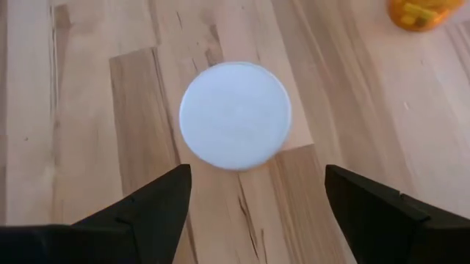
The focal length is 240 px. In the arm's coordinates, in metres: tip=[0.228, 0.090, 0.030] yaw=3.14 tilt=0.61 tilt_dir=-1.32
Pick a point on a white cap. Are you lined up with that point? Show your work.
White cap: pixel (236, 112)
Where the gripper would land if lowered straight down: (262, 173)
Offset right in the image ≈ -0.008 m
Offset up in the image ≈ 0.022 m
Image right, in the arm's axes = (cos(yaw), sin(yaw)) = (cos(3.14), sin(3.14)) = (-1.000, 0.002)
Image up, in the arm's axes = (-sin(yaw), cos(yaw)) = (-0.002, -1.000)
Move = offset right × image right + offset up × image up = -0.008 × (-1.000, 0.002) + 0.022 × (-0.002, -1.000) = (0.008, -0.022) m
Goal = tip + move = (0.228, 0.090) + (0.008, -0.022) = (0.236, 0.068) m
Length of the move = √(0.008² + (-0.022)²) = 0.023 m
Lined up (within 0.02 m)? 0.023 ≥ 0.02, so no
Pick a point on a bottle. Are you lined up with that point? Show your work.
Bottle: pixel (416, 15)
Where the gripper would land if lowered straight down: (262, 173)
Offset right in the image ≈ 0.097 m
Offset up in the image ≈ 0.101 m
Image right, in the arm's axes = (cos(yaw), sin(yaw)) = (cos(3.14), sin(3.14)) = (-1.000, 0.002)
Image up, in the arm's axes = (-sin(yaw), cos(yaw)) = (-0.002, -1.000)
Move = offset right × image right + offset up × image up = 0.097 × (-1.000, 0.002) + 0.101 × (-0.002, -1.000) = (-0.097, -0.101) m
Goal = tip + move = (0.228, 0.090) + (-0.097, -0.101) = (0.131, -0.011) m
Length of the move = √((-0.097)² + (-0.101)²) = 0.140 m
Lined up (within 0.02 m)? 0.140 ≥ 0.02, so no
